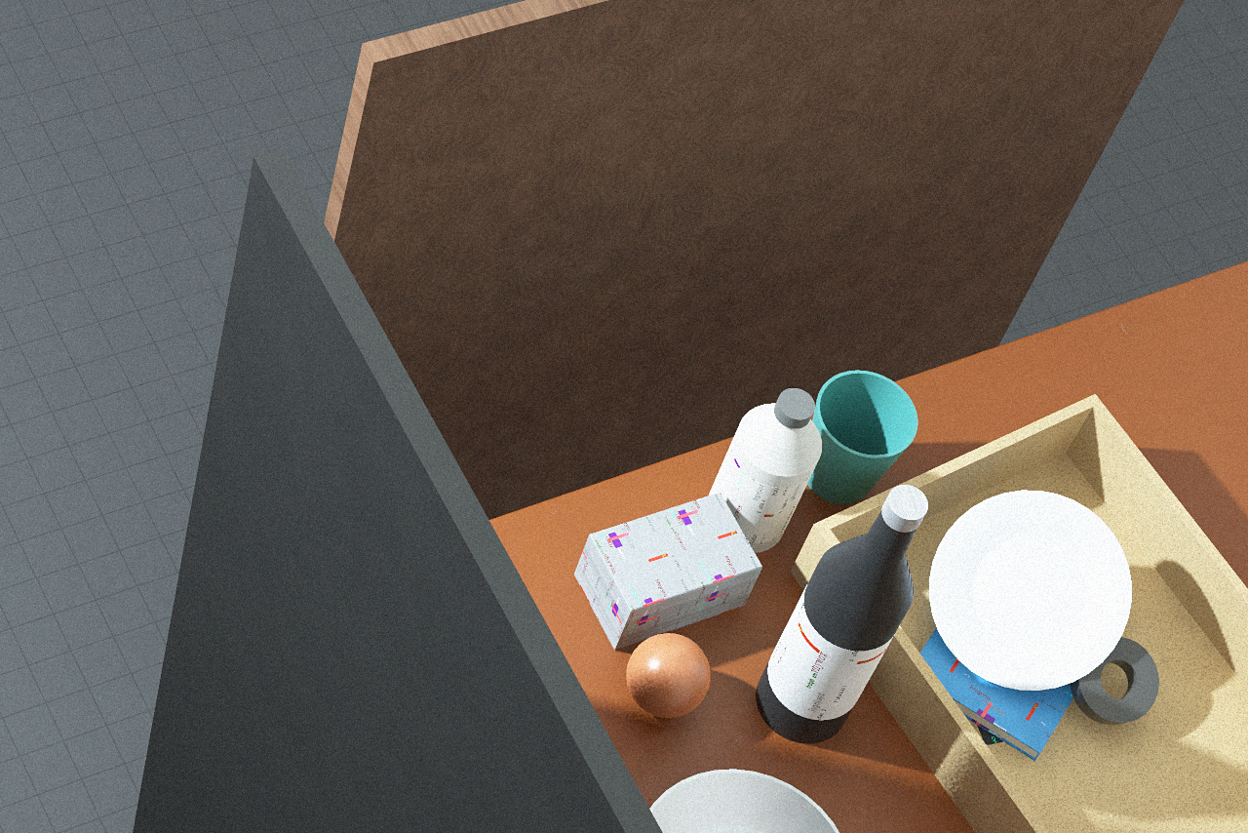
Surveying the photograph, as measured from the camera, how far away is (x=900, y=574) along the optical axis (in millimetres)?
2272

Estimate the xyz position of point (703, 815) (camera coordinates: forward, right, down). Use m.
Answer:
(2.374, 0.061, 0.308)

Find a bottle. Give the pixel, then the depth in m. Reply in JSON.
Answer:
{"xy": [841, 625], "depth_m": 2.295}

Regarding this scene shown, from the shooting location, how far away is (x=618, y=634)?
95.79 inches

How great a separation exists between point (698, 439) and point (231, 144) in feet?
2.237

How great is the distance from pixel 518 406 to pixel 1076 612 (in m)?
0.629

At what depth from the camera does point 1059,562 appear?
2508 millimetres

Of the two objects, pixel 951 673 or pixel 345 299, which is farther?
pixel 951 673

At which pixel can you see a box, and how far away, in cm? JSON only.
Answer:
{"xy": [667, 570], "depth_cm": 242.7}

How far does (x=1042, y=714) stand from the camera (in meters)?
2.481

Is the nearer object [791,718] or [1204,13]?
[791,718]

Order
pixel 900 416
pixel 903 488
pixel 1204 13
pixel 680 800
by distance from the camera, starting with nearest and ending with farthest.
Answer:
pixel 903 488 < pixel 680 800 < pixel 900 416 < pixel 1204 13

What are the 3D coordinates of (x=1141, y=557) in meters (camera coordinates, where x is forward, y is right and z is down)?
(2.607, 0.438, 0.119)

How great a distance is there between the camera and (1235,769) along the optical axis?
250.8cm

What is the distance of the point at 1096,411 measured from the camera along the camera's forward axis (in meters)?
2.592

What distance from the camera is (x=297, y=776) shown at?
221.9 centimetres

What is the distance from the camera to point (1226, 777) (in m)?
2.501

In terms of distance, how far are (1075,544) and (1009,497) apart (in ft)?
0.216

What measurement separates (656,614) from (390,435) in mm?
615
